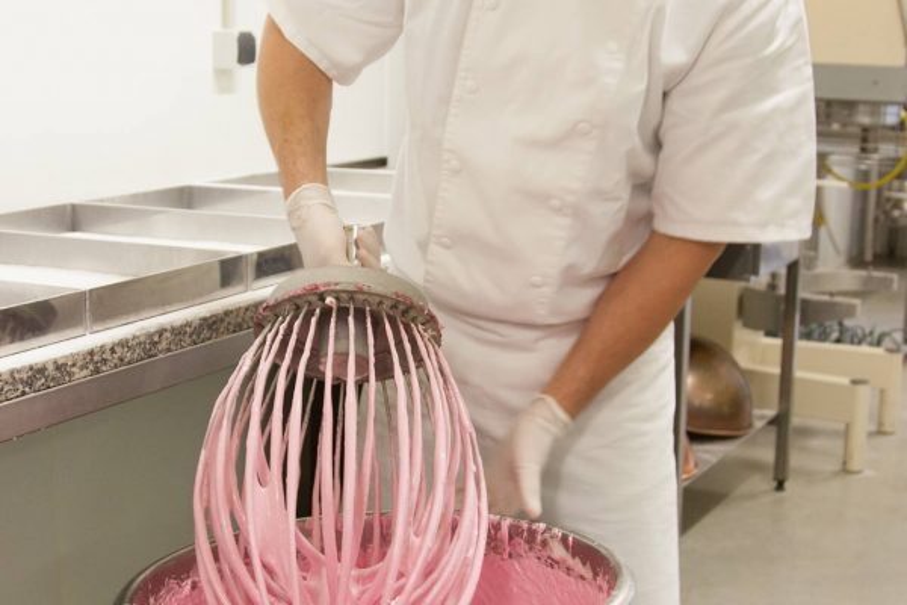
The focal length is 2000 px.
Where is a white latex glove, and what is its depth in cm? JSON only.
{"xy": [526, 459], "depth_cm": 344.1}
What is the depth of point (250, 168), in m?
4.84
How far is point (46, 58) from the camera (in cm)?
419.3
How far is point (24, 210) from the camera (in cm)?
411.1
